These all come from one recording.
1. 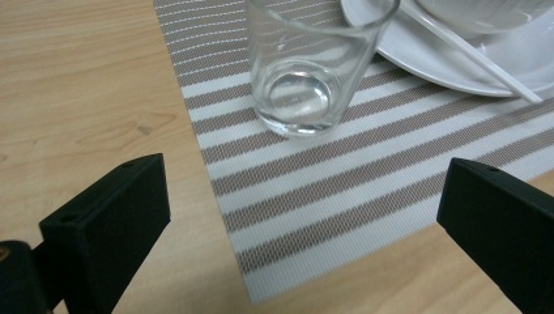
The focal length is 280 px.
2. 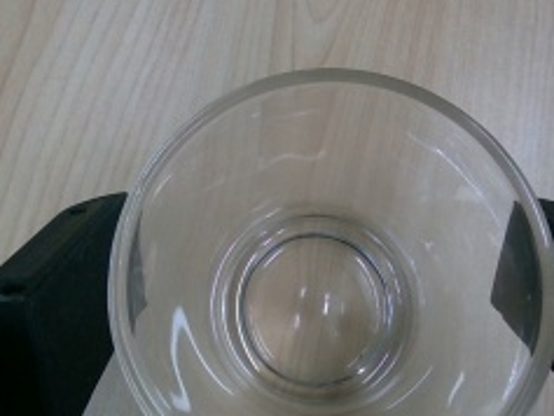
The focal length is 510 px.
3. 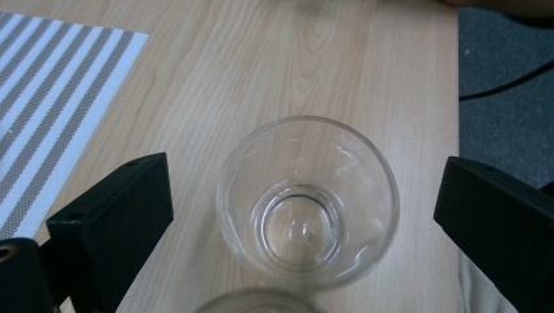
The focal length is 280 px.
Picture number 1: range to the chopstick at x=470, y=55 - 21 cm.
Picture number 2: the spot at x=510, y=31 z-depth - 19 cm.
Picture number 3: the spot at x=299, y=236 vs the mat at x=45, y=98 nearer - The spot at x=299, y=236.
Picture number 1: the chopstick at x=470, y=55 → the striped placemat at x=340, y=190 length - 15 cm.
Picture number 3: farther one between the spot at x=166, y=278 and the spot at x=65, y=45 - The spot at x=65, y=45.
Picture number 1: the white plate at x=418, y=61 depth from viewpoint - 22 cm.
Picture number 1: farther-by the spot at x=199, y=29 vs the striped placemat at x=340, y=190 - 7 cm.
